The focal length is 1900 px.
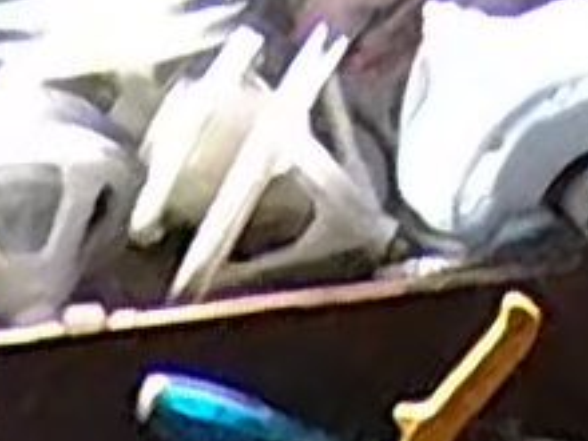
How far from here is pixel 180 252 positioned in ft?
3.29

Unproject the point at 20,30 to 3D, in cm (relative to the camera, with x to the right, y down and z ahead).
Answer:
(-14.4, -10.0, 104.6)

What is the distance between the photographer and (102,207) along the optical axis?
1013 millimetres

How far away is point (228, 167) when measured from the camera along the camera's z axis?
39.02 inches

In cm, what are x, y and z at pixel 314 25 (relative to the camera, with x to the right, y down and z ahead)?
(1.1, -10.5, 104.1)

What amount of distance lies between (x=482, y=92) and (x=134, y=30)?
18.9 centimetres

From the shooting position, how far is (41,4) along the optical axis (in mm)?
1051

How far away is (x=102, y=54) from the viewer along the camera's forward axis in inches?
40.62

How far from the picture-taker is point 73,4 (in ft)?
3.43

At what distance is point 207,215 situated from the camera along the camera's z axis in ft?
3.23

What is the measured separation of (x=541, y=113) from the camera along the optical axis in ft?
3.06

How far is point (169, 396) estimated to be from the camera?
0.90 meters

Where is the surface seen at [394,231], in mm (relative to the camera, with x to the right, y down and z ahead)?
(53, 6, 1006)
